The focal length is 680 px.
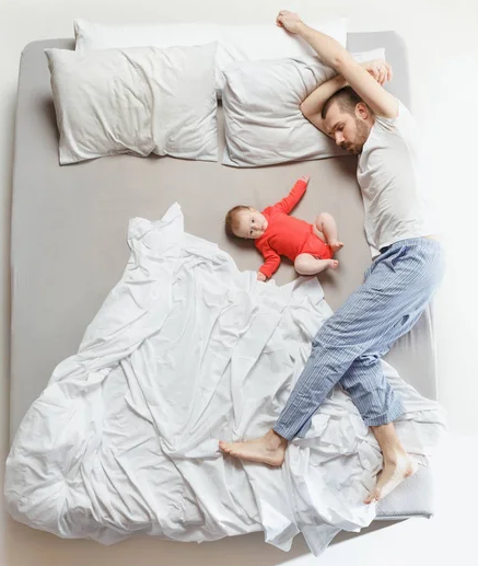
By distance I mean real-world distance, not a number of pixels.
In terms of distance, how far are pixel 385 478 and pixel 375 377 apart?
26 centimetres

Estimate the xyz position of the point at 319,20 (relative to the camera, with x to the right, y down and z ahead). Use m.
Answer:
(0.29, -0.94, 2.44)

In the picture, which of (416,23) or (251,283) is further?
(416,23)

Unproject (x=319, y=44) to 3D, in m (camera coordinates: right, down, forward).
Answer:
(0.24, -0.71, 2.02)

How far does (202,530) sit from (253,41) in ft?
4.75

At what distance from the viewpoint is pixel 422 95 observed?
94.0 inches

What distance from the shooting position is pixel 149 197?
202cm

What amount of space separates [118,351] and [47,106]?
0.82m

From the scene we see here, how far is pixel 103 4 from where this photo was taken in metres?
2.41

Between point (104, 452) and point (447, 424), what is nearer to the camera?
point (104, 452)

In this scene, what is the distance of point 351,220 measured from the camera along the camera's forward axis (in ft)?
6.62

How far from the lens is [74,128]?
1999 mm

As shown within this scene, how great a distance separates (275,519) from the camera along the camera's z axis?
5.65ft

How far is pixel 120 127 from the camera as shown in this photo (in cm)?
200

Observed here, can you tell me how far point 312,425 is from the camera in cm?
179

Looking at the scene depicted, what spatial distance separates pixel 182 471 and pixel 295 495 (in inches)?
11.8

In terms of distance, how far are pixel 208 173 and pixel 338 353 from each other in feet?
2.23

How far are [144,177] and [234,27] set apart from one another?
0.56 metres

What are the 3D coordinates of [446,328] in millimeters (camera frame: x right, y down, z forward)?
(672, 149, 2198)

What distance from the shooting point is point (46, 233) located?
1.96m

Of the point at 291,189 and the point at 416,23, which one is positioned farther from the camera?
the point at 416,23
